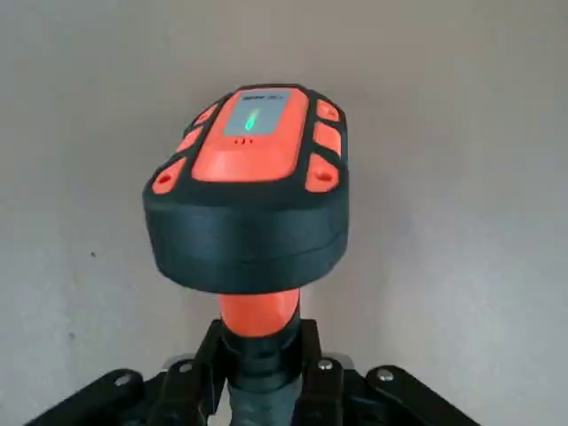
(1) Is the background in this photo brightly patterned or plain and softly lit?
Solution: The background is plain and softly lit.
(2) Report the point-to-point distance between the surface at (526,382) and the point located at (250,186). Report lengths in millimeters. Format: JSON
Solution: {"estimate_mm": 225}
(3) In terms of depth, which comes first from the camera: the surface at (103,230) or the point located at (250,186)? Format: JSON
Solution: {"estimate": "point located at (250,186)"}
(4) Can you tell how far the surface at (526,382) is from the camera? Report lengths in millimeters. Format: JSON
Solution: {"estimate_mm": 213}
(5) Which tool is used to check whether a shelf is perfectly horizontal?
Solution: A spirit level
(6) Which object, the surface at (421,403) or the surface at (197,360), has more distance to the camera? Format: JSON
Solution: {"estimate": "surface at (197,360)"}
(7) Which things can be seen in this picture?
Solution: A black and orange device with a small grey panel, black gripper parts with metal screws, and a plain pale surface are in view.
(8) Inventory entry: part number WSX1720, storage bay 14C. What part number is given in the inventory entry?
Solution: The part number is WSX1720.
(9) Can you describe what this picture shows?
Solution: A chunky black and orange device with a glowing green mark on its grey panel sits above black gripper parts, against a plain greyish surface.
